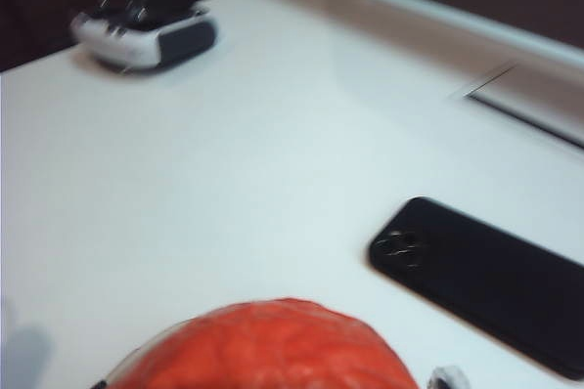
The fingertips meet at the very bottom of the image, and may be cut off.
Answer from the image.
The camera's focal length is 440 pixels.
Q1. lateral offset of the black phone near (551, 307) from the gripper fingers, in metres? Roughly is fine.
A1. From here, 0.16 metres right.

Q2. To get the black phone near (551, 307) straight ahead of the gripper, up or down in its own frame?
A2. Go down.

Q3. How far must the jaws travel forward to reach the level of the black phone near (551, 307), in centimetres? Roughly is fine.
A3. 16 centimetres ahead.

